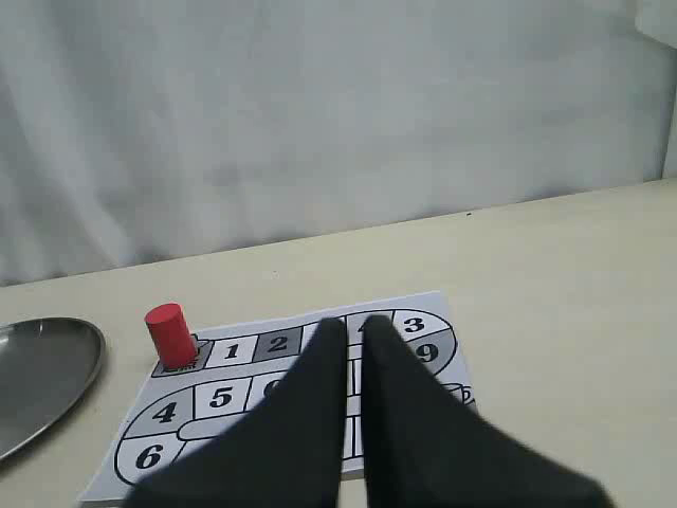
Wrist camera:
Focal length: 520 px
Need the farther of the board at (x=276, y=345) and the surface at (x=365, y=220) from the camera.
surface at (x=365, y=220)
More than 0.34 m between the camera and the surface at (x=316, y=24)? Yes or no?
Yes
